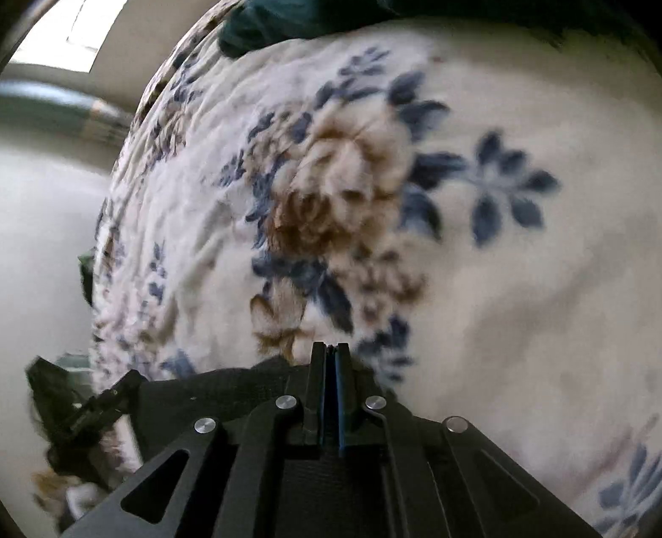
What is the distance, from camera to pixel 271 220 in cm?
19.2

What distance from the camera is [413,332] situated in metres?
0.127

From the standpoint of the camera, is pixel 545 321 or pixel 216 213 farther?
pixel 216 213

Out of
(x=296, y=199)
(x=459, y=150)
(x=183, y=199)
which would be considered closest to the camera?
(x=459, y=150)

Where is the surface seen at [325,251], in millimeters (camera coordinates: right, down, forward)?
(-4, -11, 161)

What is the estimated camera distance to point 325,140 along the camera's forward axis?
17.3 cm

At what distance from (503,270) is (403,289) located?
0.054 meters

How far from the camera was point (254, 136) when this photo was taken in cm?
22.9

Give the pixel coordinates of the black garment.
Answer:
(214, 389)

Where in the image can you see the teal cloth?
[289,21]

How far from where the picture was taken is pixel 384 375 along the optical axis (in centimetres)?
13.2

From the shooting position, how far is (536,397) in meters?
0.084

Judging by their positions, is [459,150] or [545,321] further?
[459,150]

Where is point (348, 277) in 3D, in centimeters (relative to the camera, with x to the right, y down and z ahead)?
(1.0, 0.5, 15.0)

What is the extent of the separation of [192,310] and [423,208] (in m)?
0.235

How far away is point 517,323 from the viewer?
98mm

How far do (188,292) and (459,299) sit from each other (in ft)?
0.842

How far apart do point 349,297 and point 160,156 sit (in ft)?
1.544

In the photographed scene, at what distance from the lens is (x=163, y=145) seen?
386mm
